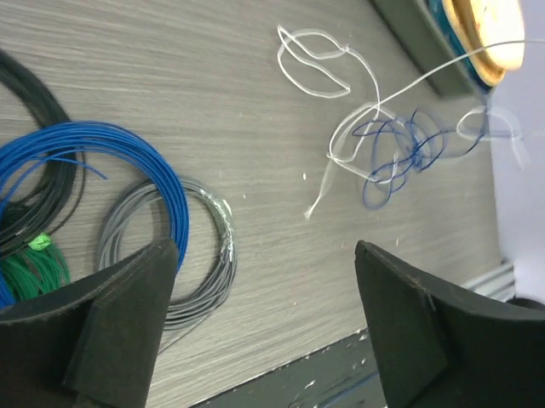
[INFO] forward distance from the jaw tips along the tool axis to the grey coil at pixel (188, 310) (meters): 0.027
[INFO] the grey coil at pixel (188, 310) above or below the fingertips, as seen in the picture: below
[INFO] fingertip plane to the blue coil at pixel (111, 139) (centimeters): 9.9
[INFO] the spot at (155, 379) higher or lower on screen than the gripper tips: lower
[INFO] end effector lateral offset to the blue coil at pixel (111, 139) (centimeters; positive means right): -10.7
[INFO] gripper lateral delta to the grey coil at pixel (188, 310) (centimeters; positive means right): -6.5
